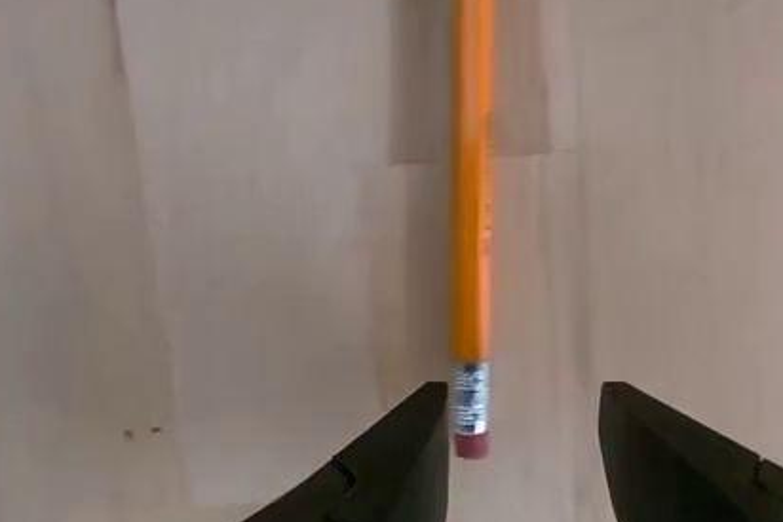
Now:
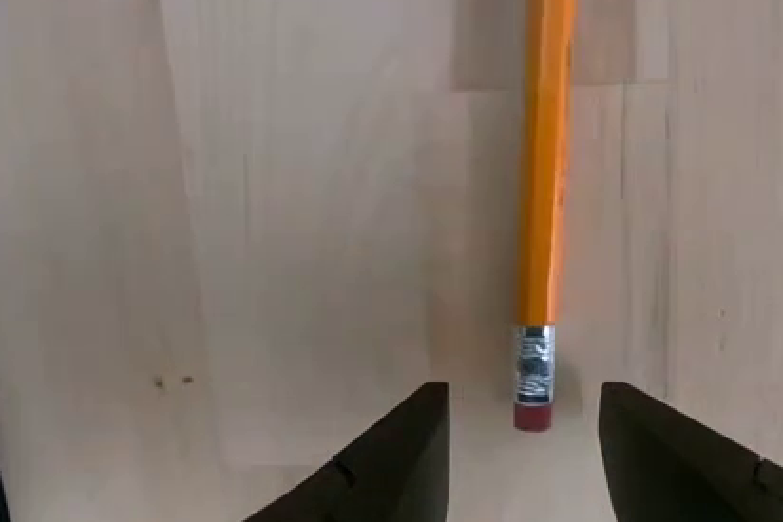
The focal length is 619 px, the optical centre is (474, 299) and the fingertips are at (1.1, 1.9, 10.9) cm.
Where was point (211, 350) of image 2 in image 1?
[178, 401]
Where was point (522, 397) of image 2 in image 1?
[463, 427]
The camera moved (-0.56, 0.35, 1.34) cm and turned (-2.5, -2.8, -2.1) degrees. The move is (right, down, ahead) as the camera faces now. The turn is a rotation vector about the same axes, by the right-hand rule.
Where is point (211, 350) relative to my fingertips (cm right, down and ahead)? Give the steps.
Match in image 1: (178, 401)
Lens distortion: small, but there's too little parallax to triangulate reliably
Estimated depth: about 11.6 cm
Right of the camera = (x - centre x) * depth / focal length = (211 - 474) * 11.6 / 619 = -4.9 cm
Down from the camera = (y - centre y) * depth / focal length = (350 - 299) * 11.6 / 619 = 1.0 cm
Offset = (right, down, depth) - fingertips = (-4.9, 1.0, 11.6) - (1.1, 1.9, 10.9) = (-6.0, -0.9, 0.7) cm
Is that point where the fingertips would close? no
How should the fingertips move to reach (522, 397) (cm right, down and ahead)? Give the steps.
Match in image 1: (463, 427)
Lens distortion: small
Without the rotation = (463, 427) rotated by (2.5, 2.8, 2.1) degrees = (489, 399)
Disparity in x = 489 - 522 = -33 px
Pixels from centre = 489 - 474 = 15 px
Depth = (focal length * move right - pixels from centre * move ahead) / disparity = (619 * (-0.56) - 15 * 1.34) / (-33) = (-346.64 - 20.1) / (-33) = -366.74 / (-33) = 11.1 cm
Right of the camera = (x - centre x) * depth / focal length = (522 - 474) * 11.1 / 619 = 0.9 cm
Down from the camera = (y - centre y) * depth / focal length = (397 - 299) * 11.1 / 619 = 1.8 cm
Offset = (right, down, depth) - fingertips = (0.9, 1.8, 11.1) - (1.1, 1.9, 10.9) = (-0.2, -0.1, 0.2) cm
Is that point where the fingertips would close? yes
